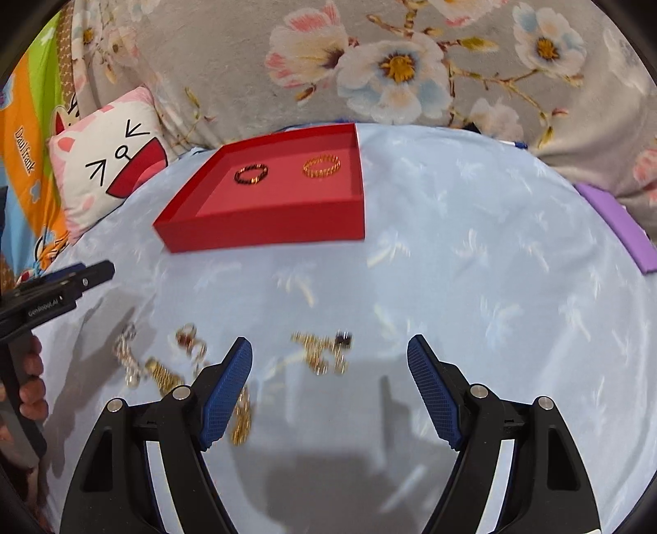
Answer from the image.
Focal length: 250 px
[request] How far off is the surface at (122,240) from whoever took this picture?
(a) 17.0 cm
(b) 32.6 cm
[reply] b
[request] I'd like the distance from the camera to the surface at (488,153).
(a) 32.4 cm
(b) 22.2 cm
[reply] a
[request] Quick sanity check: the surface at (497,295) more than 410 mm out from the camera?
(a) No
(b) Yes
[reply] a
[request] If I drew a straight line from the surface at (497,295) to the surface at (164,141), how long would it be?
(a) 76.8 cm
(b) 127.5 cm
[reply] a
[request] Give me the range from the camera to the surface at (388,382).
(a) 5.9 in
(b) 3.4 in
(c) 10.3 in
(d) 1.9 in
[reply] a
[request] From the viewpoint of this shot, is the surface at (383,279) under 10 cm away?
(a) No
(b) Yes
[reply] a
